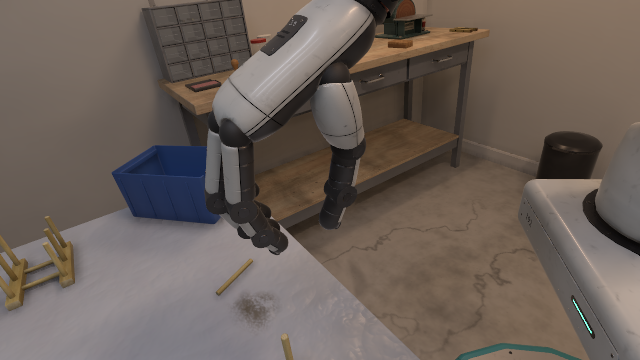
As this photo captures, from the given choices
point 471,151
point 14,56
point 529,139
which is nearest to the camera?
point 14,56

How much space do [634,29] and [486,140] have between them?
96.3 cm

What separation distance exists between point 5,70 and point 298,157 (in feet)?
4.739

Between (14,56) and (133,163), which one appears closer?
(133,163)

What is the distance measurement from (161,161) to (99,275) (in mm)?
340

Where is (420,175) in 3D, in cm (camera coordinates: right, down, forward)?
(68.7, -3.1, 233.0)

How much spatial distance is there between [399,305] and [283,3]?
1607 mm

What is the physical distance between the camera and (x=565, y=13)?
5.763ft

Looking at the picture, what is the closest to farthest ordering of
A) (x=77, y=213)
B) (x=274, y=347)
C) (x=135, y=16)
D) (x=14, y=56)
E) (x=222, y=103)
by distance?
(x=222, y=103) < (x=274, y=347) < (x=14, y=56) < (x=135, y=16) < (x=77, y=213)

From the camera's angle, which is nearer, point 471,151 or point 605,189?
point 605,189

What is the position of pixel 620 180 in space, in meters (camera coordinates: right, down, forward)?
(0.333, 0.001, 0.377)

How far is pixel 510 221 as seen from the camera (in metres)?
1.825

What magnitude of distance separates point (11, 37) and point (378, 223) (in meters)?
1.798

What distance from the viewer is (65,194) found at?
156.9 cm

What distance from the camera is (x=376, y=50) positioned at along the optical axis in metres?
1.711

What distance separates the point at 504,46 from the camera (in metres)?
2.064

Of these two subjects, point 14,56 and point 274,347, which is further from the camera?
point 14,56

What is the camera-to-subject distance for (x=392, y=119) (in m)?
2.622

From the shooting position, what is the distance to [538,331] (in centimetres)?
127.0

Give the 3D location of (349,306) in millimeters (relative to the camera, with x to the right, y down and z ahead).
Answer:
(47, 200, 540)

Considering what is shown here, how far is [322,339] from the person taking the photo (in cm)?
49.4

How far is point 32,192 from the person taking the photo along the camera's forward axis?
1.495 metres

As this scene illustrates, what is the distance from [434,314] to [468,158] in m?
1.437
